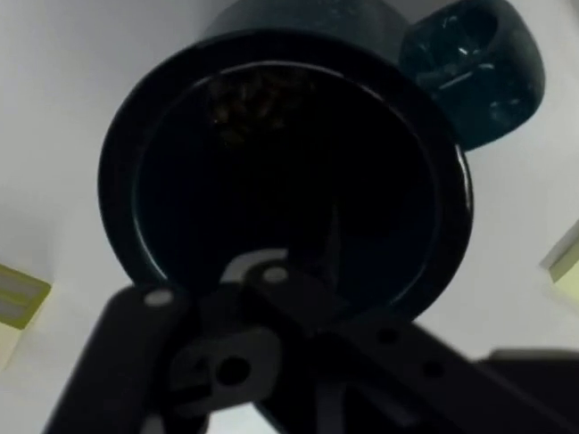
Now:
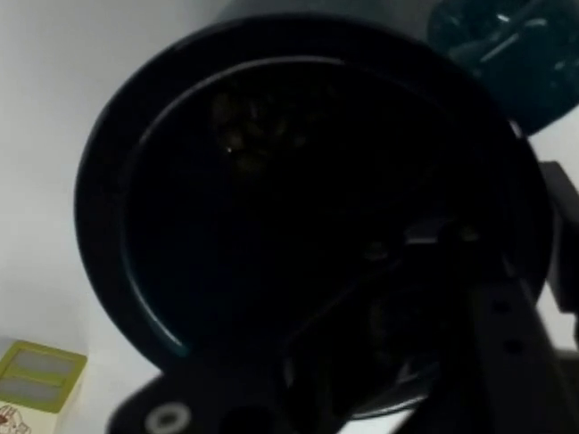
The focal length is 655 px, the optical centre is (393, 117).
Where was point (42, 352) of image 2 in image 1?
[11, 275]
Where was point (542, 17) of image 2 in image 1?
[492, 62]
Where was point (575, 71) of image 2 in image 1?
[508, 109]
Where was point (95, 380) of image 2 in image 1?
[57, 305]
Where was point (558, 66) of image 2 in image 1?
[494, 104]
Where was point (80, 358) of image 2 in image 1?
[45, 285]
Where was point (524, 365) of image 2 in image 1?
on the gripper
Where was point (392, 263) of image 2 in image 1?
on the gripper
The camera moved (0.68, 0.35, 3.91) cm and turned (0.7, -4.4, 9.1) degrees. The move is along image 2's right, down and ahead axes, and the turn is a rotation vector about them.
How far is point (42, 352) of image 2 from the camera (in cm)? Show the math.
Match in image 1: (11, 275)
Lens distortion: small
With the camera's turn undone = (11, 275) rotated by (-0.7, 4.4, -9.1) degrees = (103, 330)
Parallax in x = 103 − 42 = 61 px
Pixels from centre = 103 − 393 = -290 px
Depth = (focal length × move right − pixels from centre × move ahead) / parallax = (655 × 0.68 − (-290) × 3.91) / 61 = (445.4 − (-1133.9)) / 61 = 1579.3 / 61 = 25.9 cm
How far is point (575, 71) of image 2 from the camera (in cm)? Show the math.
Match in image 1: (508, 109)
Lens distortion: small
With the camera's turn undone = (508, 109) rotated by (-0.7, 4.4, -9.1) degrees = (558, 94)
Parallax in y = 94 − 71 = 23 px
Pixels from centre = 94 − 117 = -23 px
Depth = (focal length × move down − pixels from centre × move ahead) / parallax = (655 × 0.35 − (-23) × 3.91) / 23 = (229.25 − (-89.93)) / 23 = 319.18 / 23 = 13.9 cm
